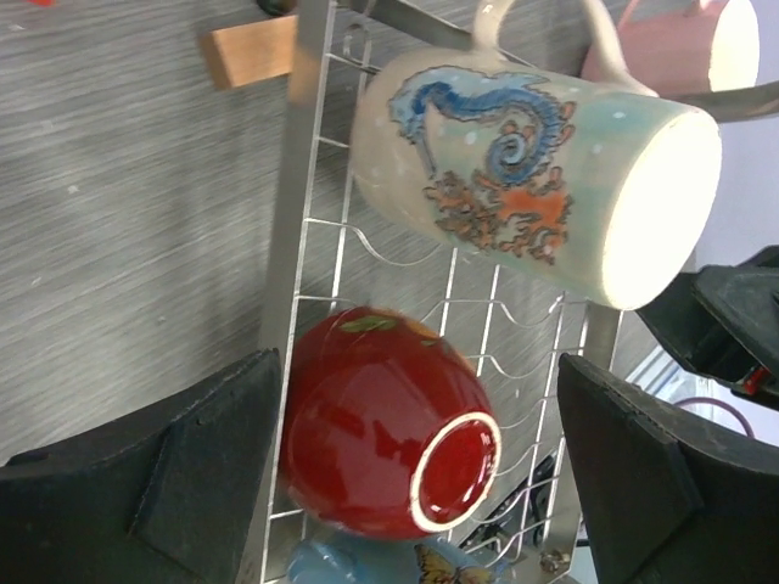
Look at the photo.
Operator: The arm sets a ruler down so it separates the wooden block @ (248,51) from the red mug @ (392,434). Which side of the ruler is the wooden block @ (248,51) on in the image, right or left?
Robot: left
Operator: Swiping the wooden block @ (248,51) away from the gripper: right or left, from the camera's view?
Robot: left
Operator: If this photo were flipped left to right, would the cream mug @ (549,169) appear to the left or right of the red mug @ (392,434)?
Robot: left
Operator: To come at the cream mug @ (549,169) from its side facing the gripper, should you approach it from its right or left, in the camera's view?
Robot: left
